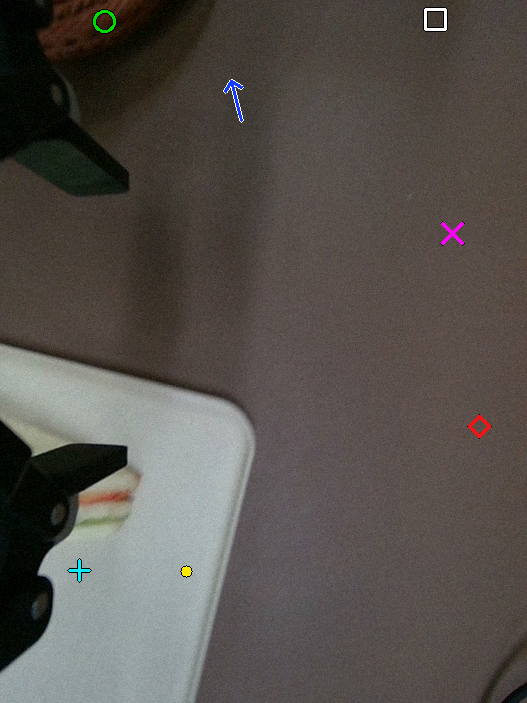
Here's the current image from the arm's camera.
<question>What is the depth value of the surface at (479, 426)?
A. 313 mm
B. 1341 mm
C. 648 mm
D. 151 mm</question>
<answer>A.</answer>
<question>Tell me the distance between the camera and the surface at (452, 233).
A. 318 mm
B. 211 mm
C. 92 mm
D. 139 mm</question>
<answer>A.</answer>
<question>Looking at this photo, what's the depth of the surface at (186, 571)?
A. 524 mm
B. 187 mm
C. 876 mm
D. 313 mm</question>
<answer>D.</answer>
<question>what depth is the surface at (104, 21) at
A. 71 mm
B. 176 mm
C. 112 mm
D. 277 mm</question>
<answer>D.</answer>
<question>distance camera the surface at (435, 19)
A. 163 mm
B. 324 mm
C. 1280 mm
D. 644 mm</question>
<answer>B.</answer>
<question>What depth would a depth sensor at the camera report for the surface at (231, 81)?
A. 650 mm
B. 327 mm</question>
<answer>B.</answer>
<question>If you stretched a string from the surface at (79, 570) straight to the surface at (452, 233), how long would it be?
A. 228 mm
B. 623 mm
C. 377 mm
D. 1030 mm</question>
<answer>C.</answer>
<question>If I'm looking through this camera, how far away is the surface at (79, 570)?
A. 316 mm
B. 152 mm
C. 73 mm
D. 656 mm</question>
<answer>A.</answer>
